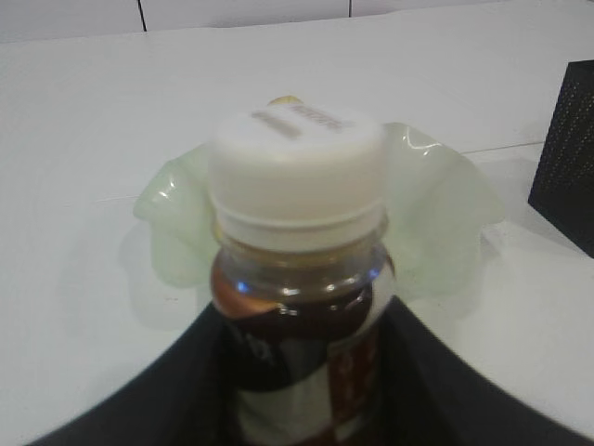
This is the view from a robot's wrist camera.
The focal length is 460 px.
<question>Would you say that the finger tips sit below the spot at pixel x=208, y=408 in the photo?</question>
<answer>no</answer>
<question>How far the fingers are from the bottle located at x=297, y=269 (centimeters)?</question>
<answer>3.6</answer>
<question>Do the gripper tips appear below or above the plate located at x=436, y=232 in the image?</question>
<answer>below</answer>
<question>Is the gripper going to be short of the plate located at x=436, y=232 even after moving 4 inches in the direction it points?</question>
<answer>yes</answer>
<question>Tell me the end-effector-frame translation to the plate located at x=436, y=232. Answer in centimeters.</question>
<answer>right 8.7, down 4.8, forward 16.9</answer>
